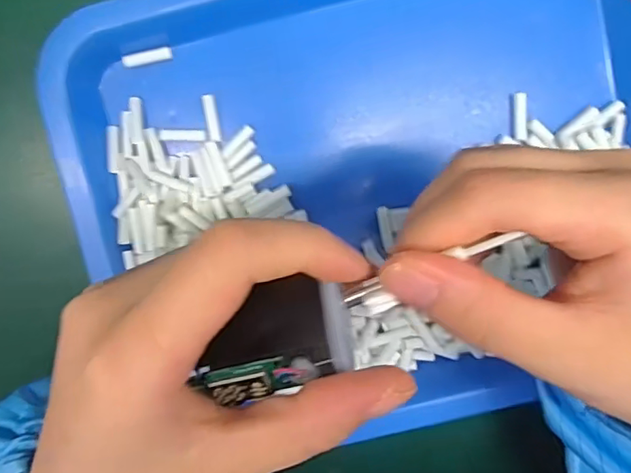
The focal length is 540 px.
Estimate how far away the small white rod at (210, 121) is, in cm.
26.1
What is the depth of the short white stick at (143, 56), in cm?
25.7
